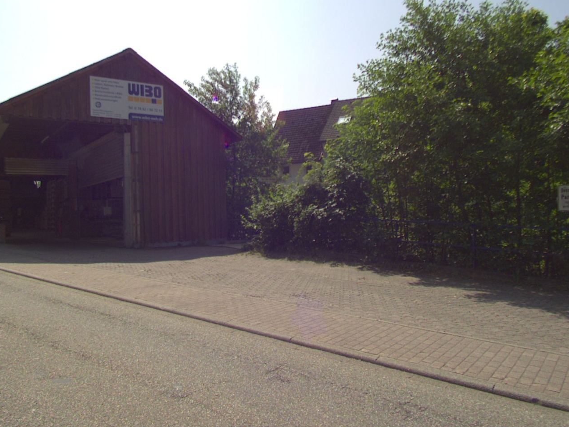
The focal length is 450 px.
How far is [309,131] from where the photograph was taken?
1695 inches

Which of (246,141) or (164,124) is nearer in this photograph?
(164,124)

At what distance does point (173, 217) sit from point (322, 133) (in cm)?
2650

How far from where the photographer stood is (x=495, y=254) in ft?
34.0

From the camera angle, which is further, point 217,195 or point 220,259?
point 217,195

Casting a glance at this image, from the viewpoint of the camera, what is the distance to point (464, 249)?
41.6ft

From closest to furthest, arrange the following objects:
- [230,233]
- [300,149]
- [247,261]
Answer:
[247,261] → [230,233] → [300,149]

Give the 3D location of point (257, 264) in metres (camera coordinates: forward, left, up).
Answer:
(12.08, 0.76, -1.33)

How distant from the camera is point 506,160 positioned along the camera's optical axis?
12.0 m

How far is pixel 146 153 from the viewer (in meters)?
17.4

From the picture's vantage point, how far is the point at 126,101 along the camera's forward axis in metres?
16.9

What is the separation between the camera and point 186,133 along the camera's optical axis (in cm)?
1863

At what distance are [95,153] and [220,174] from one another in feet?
21.0

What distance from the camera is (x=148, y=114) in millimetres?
17502

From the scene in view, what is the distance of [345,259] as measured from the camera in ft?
42.2

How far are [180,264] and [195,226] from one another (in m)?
7.52

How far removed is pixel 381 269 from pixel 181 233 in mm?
9578

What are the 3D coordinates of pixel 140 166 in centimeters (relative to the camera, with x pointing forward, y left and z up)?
(1728, 577, 182)

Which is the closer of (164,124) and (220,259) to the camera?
(220,259)

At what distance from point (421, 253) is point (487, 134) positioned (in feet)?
11.5

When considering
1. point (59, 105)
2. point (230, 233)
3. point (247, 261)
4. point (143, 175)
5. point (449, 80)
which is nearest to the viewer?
point (449, 80)

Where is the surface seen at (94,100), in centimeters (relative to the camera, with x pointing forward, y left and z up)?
(1612, 720, 417)

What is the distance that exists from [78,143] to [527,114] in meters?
18.4
